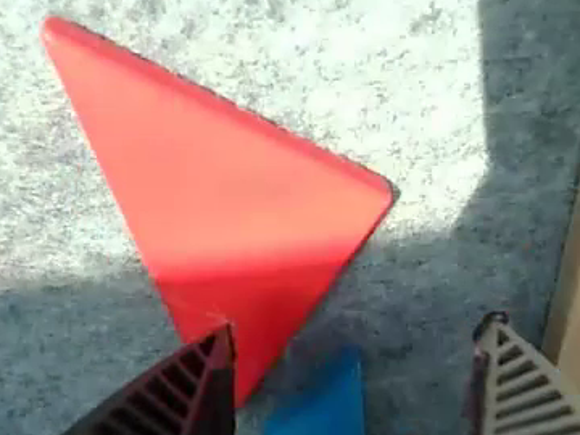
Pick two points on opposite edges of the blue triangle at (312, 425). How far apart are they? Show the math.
Actual span: about 2.3 cm
Opposite edges: (265, 429), (363, 421)
Span in the image = sqrt((363 - 265)^2 + (429 - 421)^2) = 98 px
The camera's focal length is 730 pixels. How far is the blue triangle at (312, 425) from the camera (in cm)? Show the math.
Distance from the camera = focal length * actual span / span in the image = 730 * 2.3 / 98 = 17.1 cm
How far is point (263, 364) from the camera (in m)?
0.162
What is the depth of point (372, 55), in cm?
12.7
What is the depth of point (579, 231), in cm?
14.3
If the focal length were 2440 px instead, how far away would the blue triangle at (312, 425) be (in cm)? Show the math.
Distance from the camera = focal length * actual span / span in the image = 2440 * 2.3 / 98 = 57.3 cm
